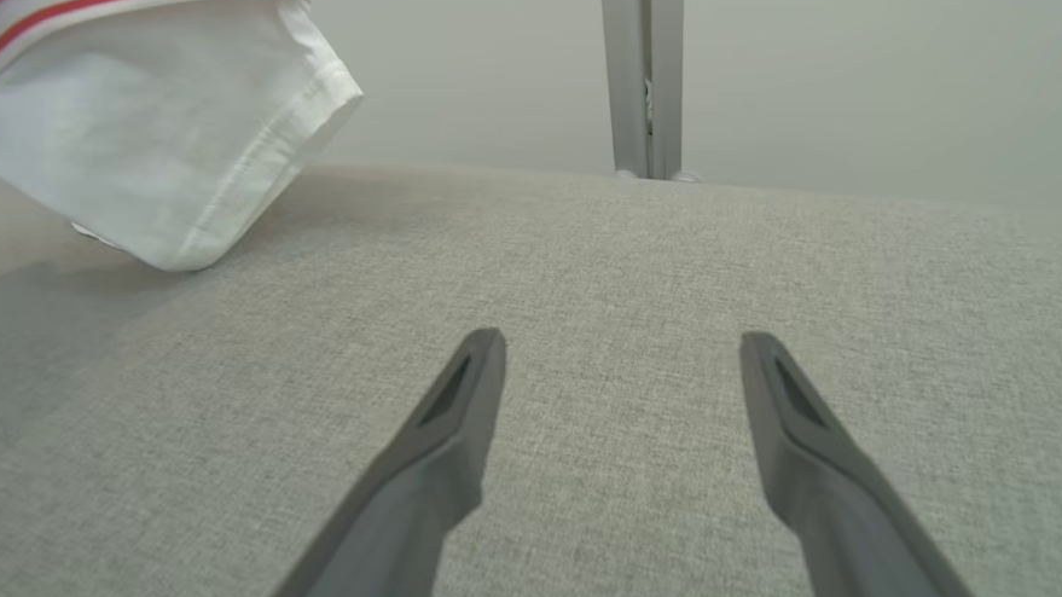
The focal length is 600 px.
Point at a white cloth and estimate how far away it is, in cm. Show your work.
Position in the image: (158, 115)
Endpoints: (54, 209), (306, 4)
Span in the image = sqrt((306 - 54)^2 + (209 - 4)^2) = 325 px
Real span ≈ 13.1 cm
Distance from the camera = focal length * real span / span in the image = 600 * 13.1 / 325 = 24.2 cm
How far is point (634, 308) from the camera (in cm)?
22.8
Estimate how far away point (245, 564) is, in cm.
15.3
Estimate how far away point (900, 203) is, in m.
0.32
